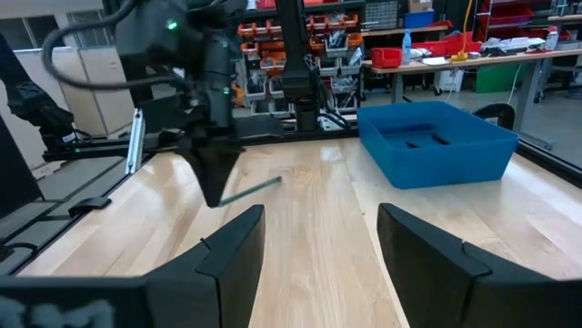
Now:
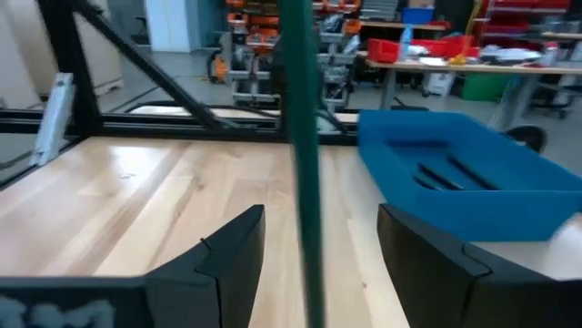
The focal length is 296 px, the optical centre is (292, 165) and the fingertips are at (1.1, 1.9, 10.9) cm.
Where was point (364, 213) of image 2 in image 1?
[366, 179]
